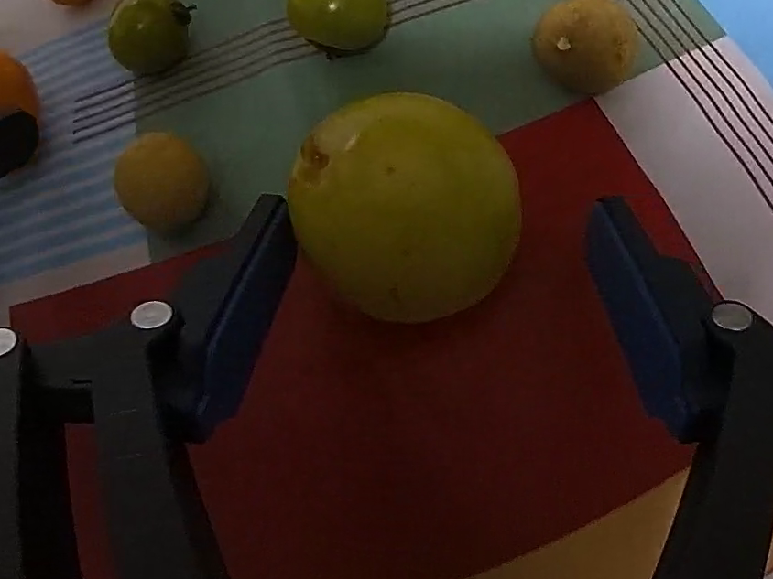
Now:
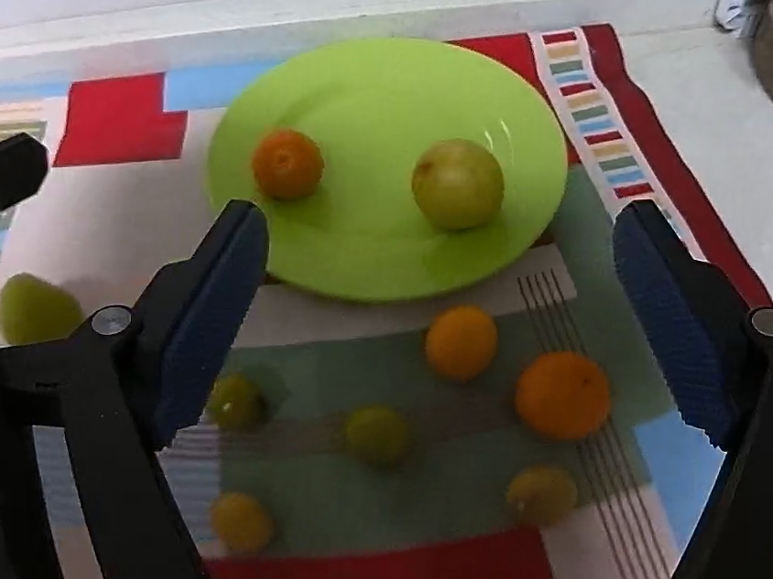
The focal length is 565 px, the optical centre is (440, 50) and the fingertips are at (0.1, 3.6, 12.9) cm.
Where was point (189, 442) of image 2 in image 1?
[102, 112]
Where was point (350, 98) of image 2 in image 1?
out of view
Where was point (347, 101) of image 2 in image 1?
out of view
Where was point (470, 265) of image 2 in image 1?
out of view
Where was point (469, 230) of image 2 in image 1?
out of view
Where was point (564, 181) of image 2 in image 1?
out of view
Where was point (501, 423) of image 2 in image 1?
out of view
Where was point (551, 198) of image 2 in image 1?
out of view
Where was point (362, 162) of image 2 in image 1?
out of view
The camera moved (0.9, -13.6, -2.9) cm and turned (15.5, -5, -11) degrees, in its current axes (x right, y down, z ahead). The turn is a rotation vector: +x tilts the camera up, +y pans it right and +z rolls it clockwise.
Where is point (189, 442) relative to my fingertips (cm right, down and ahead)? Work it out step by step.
Same point in image 1: (102, 112)
Lens distortion: too large to triangulate
Estimated depth: about 19.4 cm
Right of the camera: about -11.5 cm
Down from the camera: about 18.0 cm
From the fingertips = (right, down, depth) - fingertips = (-11.5, 18.0, 19.4) - (0.1, 3.6, 12.9) = (-11.6, 14.4, 6.5) cm
Is that point where the fingertips would close? no
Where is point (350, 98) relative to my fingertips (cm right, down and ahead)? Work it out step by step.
Same point in image 1: out of view, so can't triangulate
Estimated depth: about 39.0 cm
Right of the camera = (x - centre x) * depth / focal length = (350 - 440) * 39.0 / 565 = -6.2 cm
Down from the camera = (y - centre y) * depth / focal length = (98 - 50) * 39.0 / 565 = 3.3 cm
From the fingertips = (right, down, depth) - fingertips = (-6.2, 3.3, 39.0) - (0.1, 3.6, 12.9) = (-6.3, -0.3, 26.1) cm
Is that point where the fingertips would close? no
